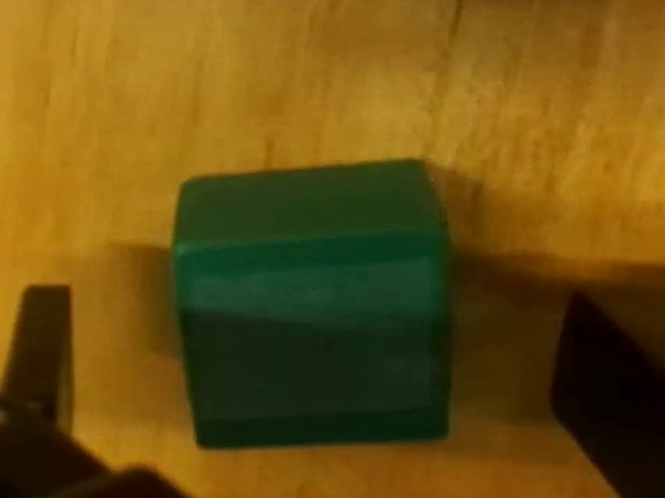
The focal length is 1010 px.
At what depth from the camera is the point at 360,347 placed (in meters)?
0.152

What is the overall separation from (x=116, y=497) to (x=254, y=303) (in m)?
0.062

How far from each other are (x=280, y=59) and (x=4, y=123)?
0.048 meters

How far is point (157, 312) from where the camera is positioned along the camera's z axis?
0.183 m

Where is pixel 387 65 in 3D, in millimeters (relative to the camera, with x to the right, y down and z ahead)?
(8, -30, 168)

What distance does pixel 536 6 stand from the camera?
166 millimetres

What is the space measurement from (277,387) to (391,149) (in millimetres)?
46

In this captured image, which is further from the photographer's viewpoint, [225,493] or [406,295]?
[225,493]

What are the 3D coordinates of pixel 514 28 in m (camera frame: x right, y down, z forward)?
(0.027, -0.034, 0.167)

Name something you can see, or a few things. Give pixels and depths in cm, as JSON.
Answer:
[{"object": "green block", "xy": [313, 315], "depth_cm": 15.0}]

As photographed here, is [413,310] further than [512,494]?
No

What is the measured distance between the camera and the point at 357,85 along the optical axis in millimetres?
169

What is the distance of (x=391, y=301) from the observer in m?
0.150

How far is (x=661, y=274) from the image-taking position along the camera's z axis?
18.5cm

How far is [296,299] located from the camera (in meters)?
0.149

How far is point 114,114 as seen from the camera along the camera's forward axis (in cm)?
16.8

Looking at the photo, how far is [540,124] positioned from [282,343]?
5.7 cm
